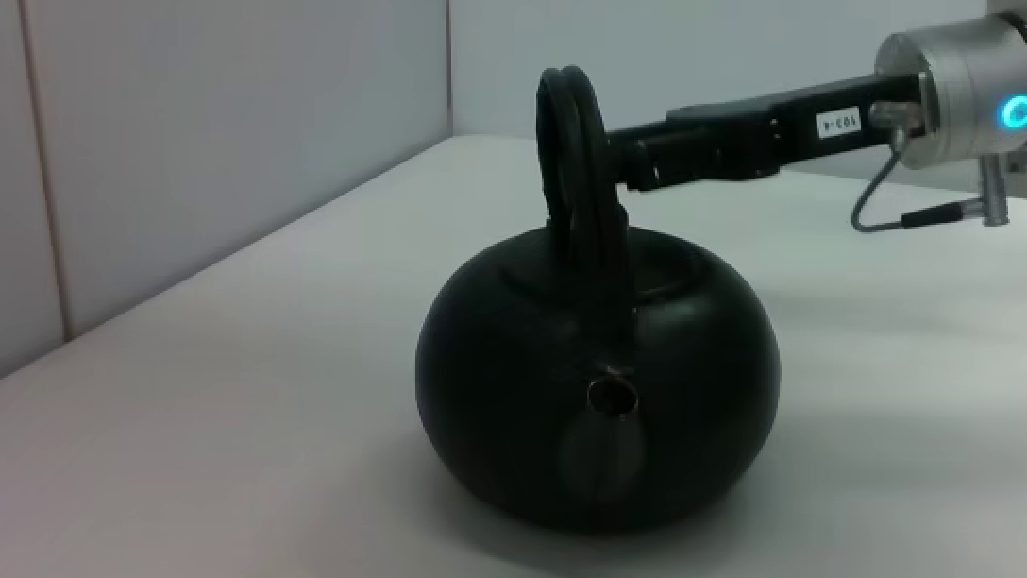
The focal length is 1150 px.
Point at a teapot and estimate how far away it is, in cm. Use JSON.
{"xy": [599, 401], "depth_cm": 37.0}
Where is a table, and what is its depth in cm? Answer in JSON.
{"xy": [982, 493], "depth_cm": 43.9}
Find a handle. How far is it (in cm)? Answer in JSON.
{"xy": [572, 153], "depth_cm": 36.8}
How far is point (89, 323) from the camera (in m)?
0.557
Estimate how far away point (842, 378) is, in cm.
52.5
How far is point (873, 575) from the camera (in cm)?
39.1
